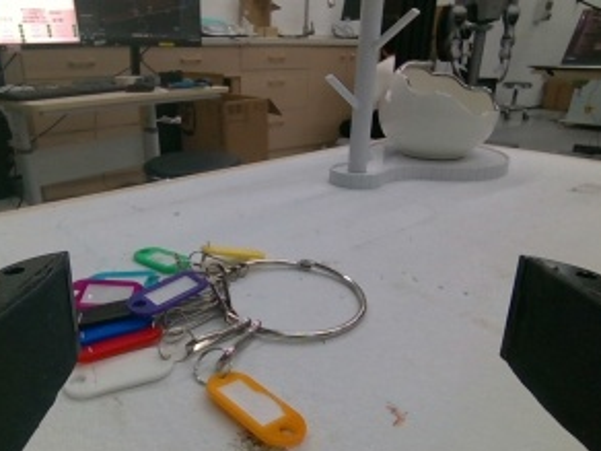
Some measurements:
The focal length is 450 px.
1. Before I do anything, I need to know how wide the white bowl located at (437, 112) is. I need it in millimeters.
119 millimetres
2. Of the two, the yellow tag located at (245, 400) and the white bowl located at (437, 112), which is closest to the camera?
The yellow tag
